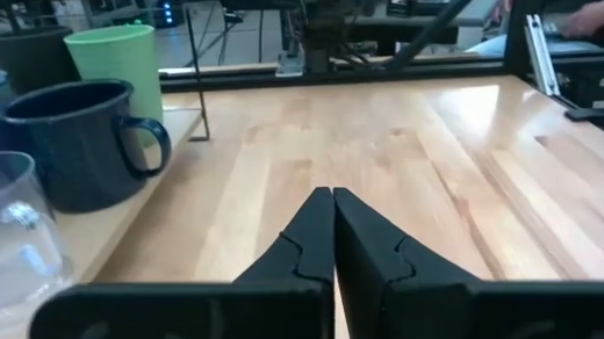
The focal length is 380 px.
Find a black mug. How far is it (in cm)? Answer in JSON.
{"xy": [71, 124], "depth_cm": 27.6}
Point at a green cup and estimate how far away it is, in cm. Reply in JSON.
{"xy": [113, 51], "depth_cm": 35.7}
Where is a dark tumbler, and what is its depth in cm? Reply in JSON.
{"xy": [33, 56], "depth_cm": 36.5}
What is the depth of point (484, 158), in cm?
43.3
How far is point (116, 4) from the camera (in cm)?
447.5
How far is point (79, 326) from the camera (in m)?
0.036
